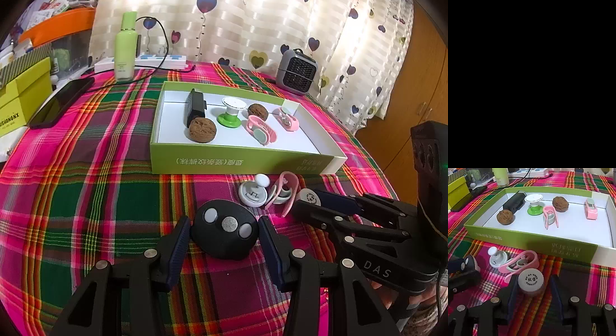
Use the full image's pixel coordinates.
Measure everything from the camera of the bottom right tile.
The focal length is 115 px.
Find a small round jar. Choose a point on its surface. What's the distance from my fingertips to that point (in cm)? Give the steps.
Where the fingertips would meet: at (534, 280), depth ~ 12.9 cm
Small round jar: at (531, 280), depth ~ 11.2 cm
Ahead = object depth - fingertip depth = 11.2 - 12.9 = -1.7 cm
Right of the fingertips ~ -0.3 cm
Down from the fingertips ~ -0.5 cm
Straight-line distance = sqrt(ahead**2 + right**2 + down**2) = sqrt((-1.7)**2 + (-0.3)**2 + (-0.5)**2) = 1.8 cm
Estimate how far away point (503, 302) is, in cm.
7.6
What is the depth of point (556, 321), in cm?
9.7
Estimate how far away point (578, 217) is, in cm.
18.9
